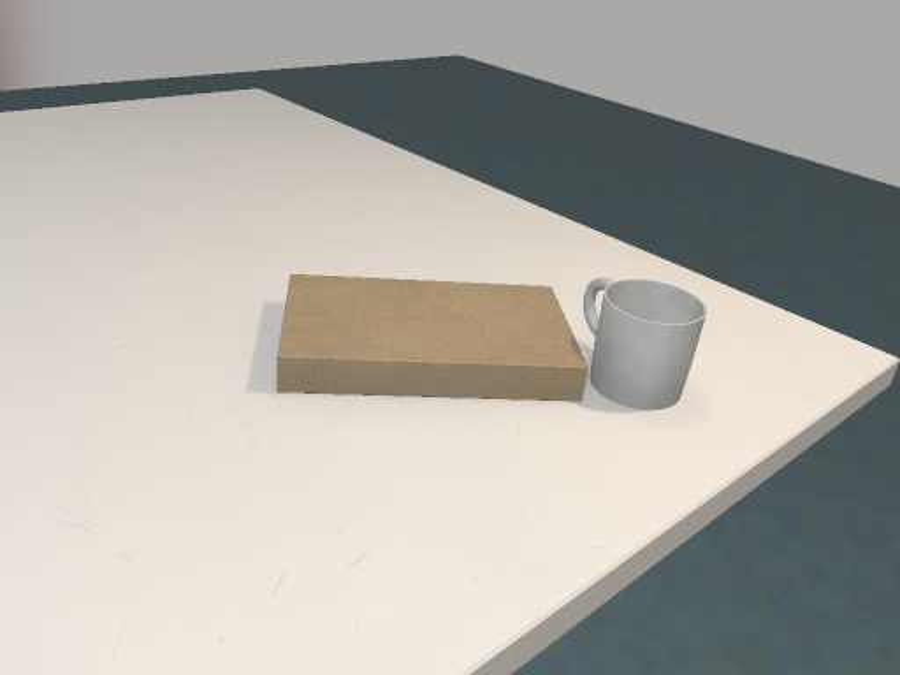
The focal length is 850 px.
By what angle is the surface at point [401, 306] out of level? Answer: 0 degrees
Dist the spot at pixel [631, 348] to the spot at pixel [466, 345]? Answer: 120 mm
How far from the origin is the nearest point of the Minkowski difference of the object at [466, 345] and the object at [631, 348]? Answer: 12 mm
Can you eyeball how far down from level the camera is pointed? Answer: 28 degrees
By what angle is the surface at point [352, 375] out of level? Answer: 90 degrees
